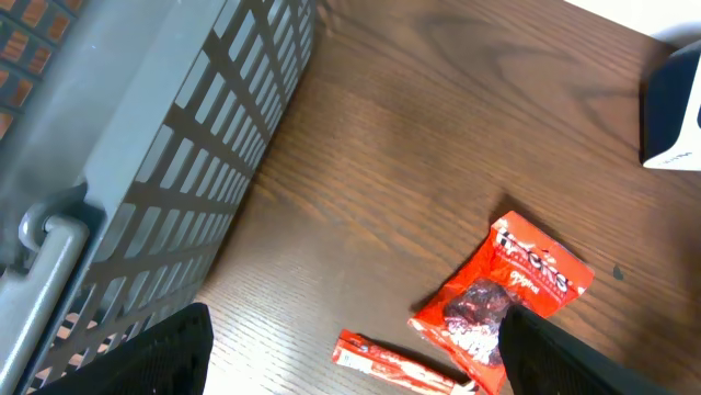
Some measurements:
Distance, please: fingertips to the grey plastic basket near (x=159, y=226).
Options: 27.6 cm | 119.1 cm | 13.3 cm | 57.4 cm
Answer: 13.3 cm
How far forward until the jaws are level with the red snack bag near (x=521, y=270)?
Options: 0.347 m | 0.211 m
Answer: 0.211 m
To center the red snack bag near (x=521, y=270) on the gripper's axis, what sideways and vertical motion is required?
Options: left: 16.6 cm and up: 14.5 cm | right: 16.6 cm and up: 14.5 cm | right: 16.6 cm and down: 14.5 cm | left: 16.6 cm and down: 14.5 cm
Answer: right: 16.6 cm and down: 14.5 cm
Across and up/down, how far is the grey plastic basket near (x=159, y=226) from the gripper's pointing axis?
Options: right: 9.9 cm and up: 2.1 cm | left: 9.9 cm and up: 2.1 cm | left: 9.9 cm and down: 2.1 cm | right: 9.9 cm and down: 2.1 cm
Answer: left: 9.9 cm and down: 2.1 cm
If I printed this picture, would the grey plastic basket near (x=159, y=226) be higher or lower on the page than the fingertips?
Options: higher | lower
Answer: higher
